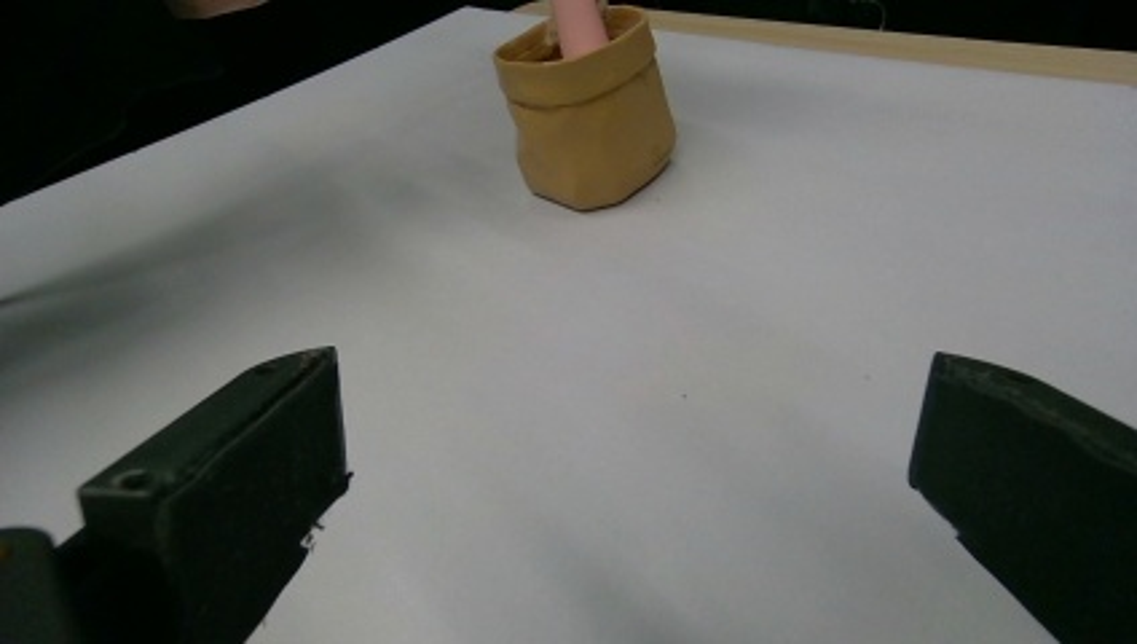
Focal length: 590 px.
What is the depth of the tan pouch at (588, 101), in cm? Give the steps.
Real size ≈ 7.4 cm
Opposite edges: (513, 120), (662, 84)
Size in pixels = √((662 − 513)² + (120 − 84)²) = 153 px
Depth = focal length × real size / size in pixels = 590 × 7.4 / 153 = 28.5 cm
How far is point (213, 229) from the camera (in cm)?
37.1
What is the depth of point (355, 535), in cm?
18.9
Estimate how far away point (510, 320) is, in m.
0.251
